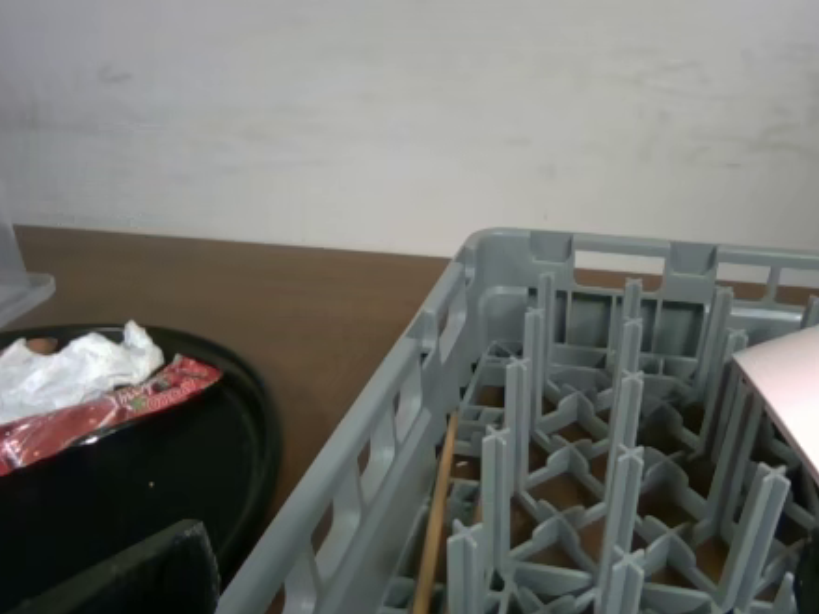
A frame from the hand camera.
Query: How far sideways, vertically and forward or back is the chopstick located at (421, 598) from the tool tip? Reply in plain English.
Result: 3.4 cm to the left, 14.1 cm down and 11.7 cm forward, gripper frame.
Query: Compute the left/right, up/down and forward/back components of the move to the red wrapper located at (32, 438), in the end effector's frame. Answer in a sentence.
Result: In the gripper's own frame, the offset from the fingertips to the red wrapper located at (32, 438) is 27.7 cm to the left, 13.3 cm down and 22.3 cm forward.
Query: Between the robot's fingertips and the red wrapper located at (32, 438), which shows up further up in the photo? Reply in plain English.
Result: The red wrapper located at (32, 438) is further up in the photo.
